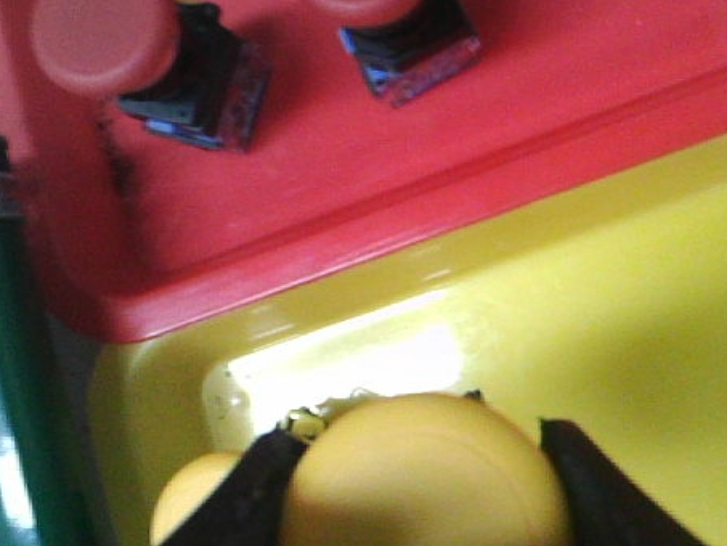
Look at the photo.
Q1. What's the depth of point (355, 503) in this frame in meters? Round it. Digits only.
A1. 0.09

Q2. what is distance between point (100, 501) and point (355, 503)
Give it in meters. Round it. Digits only.
A2. 0.16

Q3. Estimate how far from the lens point (100, 501) is. Give it in meters. Round it. Digits only.
A3. 0.23

Q4. Compute the depth of point (543, 214) in camera coordinates. Give it in meters. Round it. Digits only.
A4. 0.23

Q5. depth of point (395, 162)
Give it in meters. Round it. Digits only.
A5. 0.26

